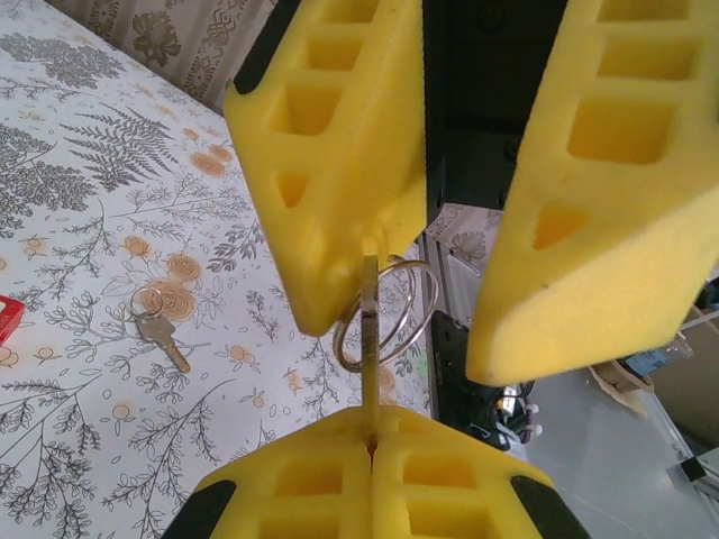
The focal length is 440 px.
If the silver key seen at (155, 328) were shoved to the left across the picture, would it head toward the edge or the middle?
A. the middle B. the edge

B

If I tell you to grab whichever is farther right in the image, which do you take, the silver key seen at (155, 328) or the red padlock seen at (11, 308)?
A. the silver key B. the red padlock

A

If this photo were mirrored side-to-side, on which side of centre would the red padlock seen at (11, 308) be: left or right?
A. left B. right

B

